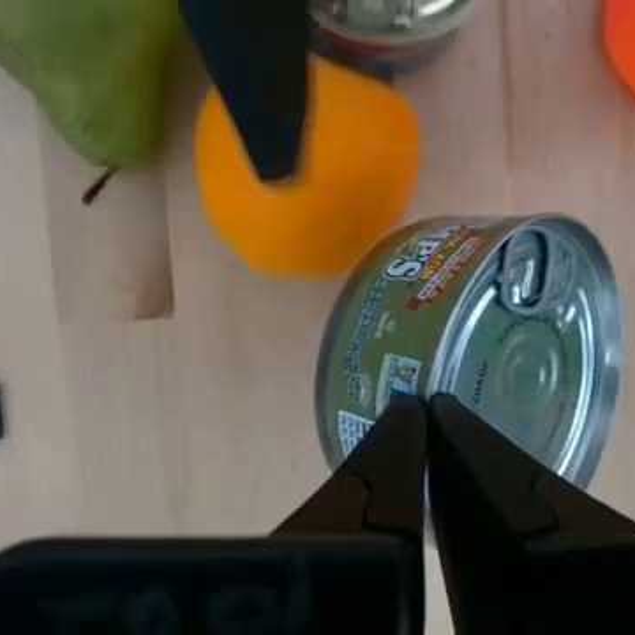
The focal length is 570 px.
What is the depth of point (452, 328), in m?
0.109
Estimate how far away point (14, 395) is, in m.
0.222
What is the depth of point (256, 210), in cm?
16.4
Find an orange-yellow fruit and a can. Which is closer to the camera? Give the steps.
Orange-yellow fruit: at (300, 226), depth ≈ 16.9 cm
Can: at (477, 311), depth ≈ 11.4 cm
Comparison: 11.4 < 16.9
Closer: can
